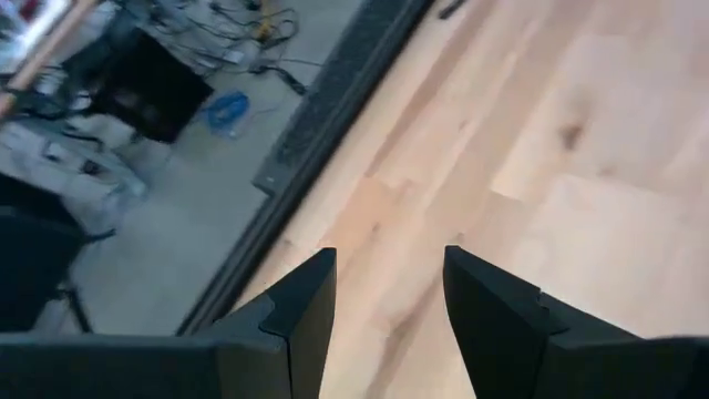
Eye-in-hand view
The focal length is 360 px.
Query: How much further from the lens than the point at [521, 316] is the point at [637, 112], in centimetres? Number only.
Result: 22.1
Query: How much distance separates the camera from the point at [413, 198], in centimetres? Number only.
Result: 35.0
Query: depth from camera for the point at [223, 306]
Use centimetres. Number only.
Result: 39.5
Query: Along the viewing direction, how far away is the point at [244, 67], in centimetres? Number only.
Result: 230.9
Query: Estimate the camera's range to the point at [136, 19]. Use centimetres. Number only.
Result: 204.4
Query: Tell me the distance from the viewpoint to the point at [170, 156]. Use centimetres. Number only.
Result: 230.2
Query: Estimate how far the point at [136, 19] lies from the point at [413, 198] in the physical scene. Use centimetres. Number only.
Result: 239.5
